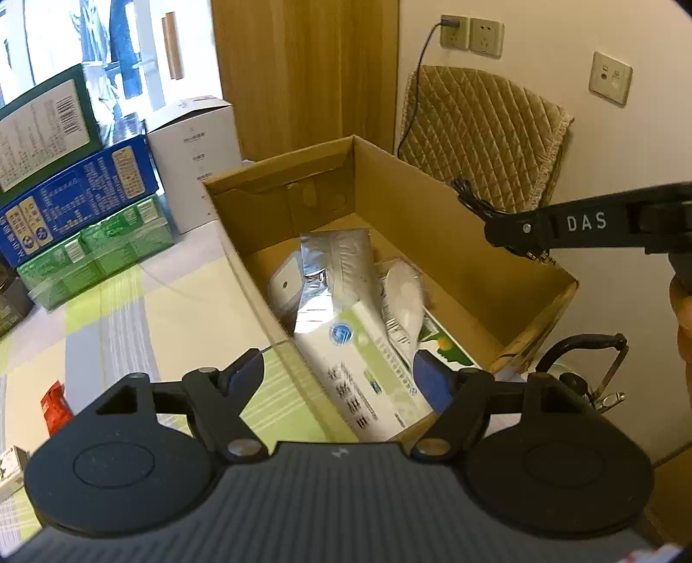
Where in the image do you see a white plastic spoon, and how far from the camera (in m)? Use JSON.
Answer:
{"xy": [405, 299], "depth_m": 0.316}

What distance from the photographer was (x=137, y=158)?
35.3cm

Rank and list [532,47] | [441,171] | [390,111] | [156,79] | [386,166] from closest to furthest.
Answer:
1. [386,166]
2. [532,47]
3. [441,171]
4. [390,111]
5. [156,79]

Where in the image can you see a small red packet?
(55,405)

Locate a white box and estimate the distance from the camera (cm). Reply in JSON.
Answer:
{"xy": [197, 160], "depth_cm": 42.7}

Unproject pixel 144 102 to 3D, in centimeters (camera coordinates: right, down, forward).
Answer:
(-112.3, -99.6, 140.8)

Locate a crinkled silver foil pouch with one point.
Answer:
(333, 273)

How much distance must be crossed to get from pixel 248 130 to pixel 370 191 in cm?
36.4

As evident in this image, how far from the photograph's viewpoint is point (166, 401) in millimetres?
81

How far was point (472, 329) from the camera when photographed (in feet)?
1.12

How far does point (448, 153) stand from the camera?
2.325ft

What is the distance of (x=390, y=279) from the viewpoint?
1.112ft

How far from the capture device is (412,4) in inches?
23.69

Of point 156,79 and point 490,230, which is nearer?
point 490,230

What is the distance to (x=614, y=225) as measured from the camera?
8.2 cm

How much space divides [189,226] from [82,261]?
7.40 inches

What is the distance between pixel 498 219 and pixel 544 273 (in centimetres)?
10.3

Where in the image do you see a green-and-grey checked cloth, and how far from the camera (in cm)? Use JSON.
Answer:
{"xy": [130, 325], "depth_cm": 35.4}

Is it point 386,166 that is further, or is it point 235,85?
point 235,85

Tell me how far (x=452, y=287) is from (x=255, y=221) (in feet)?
0.86

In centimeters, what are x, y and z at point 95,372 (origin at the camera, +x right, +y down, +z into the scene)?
(-30.1, 11.9, 30.1)

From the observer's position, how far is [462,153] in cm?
67.9

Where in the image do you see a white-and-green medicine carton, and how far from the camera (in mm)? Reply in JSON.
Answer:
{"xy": [368, 377], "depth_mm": 240}
